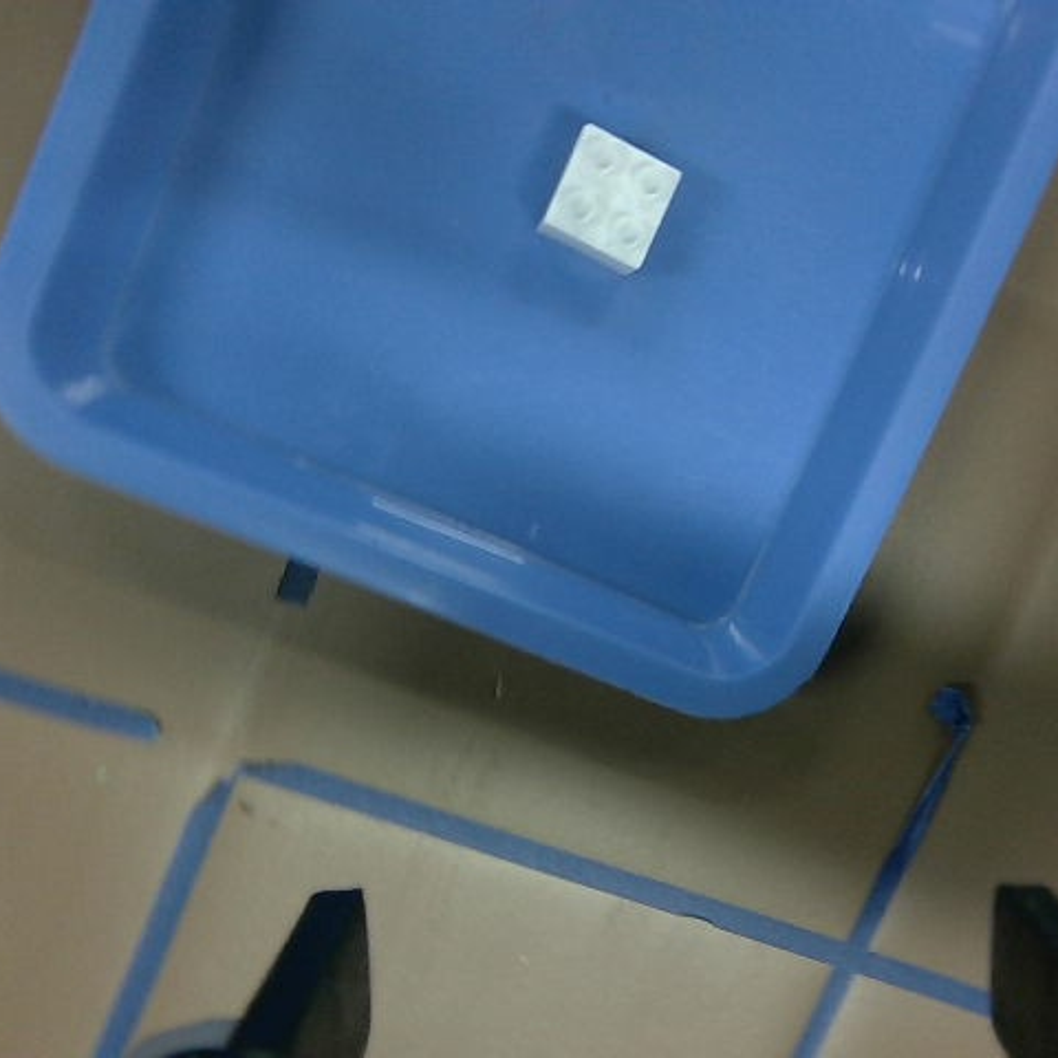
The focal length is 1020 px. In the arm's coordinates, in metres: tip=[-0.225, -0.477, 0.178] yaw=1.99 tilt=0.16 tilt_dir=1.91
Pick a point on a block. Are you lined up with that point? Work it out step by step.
Block: at (616, 188)
Where the gripper would land: (566, 657)
Gap right in the picture: about 0.019 m
Gap up in the picture: about 0.141 m
Picture right, in the arm's axes = (cos(yaw), sin(yaw)) = (cos(1.99), sin(1.99)) = (-0.407, 0.913)
Picture up, in the arm's axes = (-sin(yaw), cos(yaw)) = (-0.913, -0.407)
Move = gap right * picture right + gap up * picture up = 0.019 * (-0.407, 0.913) + 0.141 * (-0.913, -0.407) = (-0.136, -0.040) m
Target = tip + move = (-0.225, -0.477) + (-0.136, -0.040) = (-0.361, -0.517) m
Distance to move = sqrt((-0.136)^2 + (-0.040)^2) = 0.142 m
Lined up (within 0.02 m)? 0.142 >= 0.02, so no
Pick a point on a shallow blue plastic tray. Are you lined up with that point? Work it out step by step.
Shallow blue plastic tray: at (283, 314)
Where the gripper would land: (566, 657)
Gap right in the picture: about -0.081 m
Gap up in the picture: about 0.107 m
Picture right, in the arm's axes = (cos(yaw), sin(yaw)) = (cos(1.99), sin(1.99)) = (-0.407, 0.913)
Picture up, in the arm's axes = (-sin(yaw), cos(yaw)) = (-0.913, -0.407)
Move = gap right * picture right + gap up * picture up = -0.081 * (-0.407, 0.913) + 0.107 * (-0.913, -0.407) = (-0.065, -0.118) m
Target = tip + move = (-0.225, -0.477) + (-0.065, -0.118) = (-0.290, -0.595) m
Distance to move = sqrt((-0.065)^2 + (-0.118)^2) = 0.135 m
Lined up (within 0.02 m)? 0.135 >= 0.02, so no
